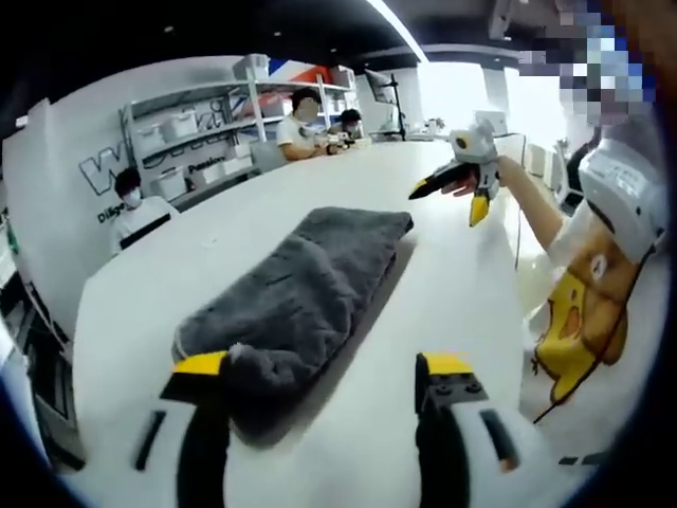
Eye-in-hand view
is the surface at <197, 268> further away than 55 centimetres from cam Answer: No.
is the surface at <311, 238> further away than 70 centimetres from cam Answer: No.
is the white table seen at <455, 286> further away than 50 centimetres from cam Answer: No.
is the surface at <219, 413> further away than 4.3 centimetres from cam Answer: Yes.
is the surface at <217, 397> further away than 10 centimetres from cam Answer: No.
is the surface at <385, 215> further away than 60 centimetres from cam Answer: No.
